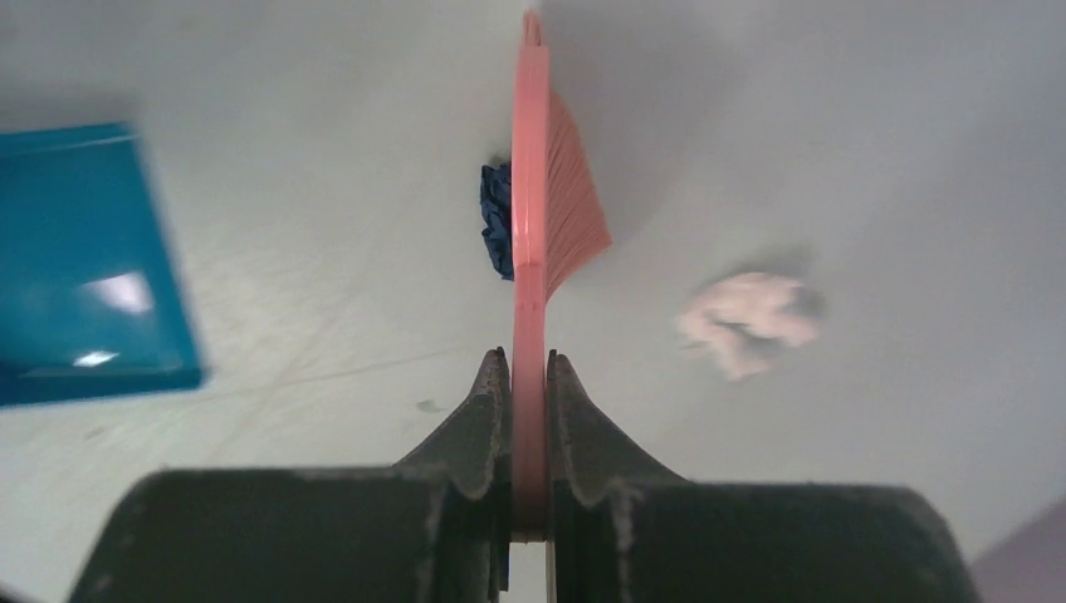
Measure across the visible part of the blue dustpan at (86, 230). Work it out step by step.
Physical span ≈ 12.9 cm
Endpoints: (76, 128), (102, 395)
Apparent span = sqrt((102 - 76)^2 + (395 - 128)^2) = 268 px
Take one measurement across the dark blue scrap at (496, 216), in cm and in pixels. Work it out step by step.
Physical span ≈ 5.0 cm
Endpoints: (495, 169), (498, 273)
Apparent span = sqrt((498 - 495)^2 + (273 - 169)^2) = 104 px
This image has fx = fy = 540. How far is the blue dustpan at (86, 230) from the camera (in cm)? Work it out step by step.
Depth = focal length * physical span / apparent span = 540 * 12.9 / 268 = 26.0 cm
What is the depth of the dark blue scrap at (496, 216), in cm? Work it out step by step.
Depth = focal length * physical span / apparent span = 540 * 5.0 / 104 = 26.0 cm
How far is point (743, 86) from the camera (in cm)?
24.7
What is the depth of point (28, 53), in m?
0.22
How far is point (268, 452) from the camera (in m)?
0.29
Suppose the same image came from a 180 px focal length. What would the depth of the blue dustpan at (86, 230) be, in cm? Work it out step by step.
Depth = focal length * physical span / apparent span = 180 * 12.9 / 268 = 8.7 cm
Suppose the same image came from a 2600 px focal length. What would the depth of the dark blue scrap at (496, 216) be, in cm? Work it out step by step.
Depth = focal length * physical span / apparent span = 2600 * 5.0 / 104 = 125.0 cm
